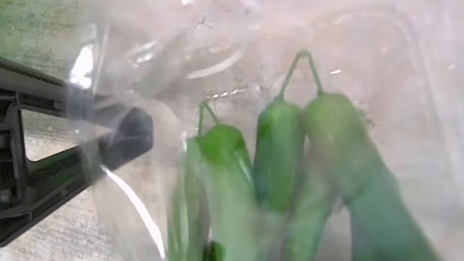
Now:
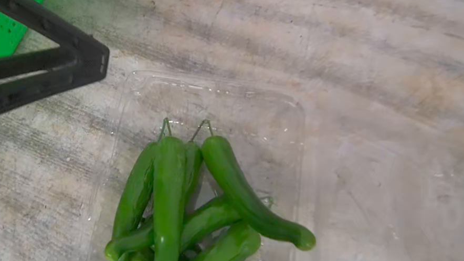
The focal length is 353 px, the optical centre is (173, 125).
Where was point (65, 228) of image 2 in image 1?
[64, 209]
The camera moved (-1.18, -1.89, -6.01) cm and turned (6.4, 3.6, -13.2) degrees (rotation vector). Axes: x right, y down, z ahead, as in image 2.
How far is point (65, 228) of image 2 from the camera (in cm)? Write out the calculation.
Match in image 1: (64, 209)
Lens distortion: small, but non-square pixels can throw off triangulation
Estimated depth ≈ 27.3 cm
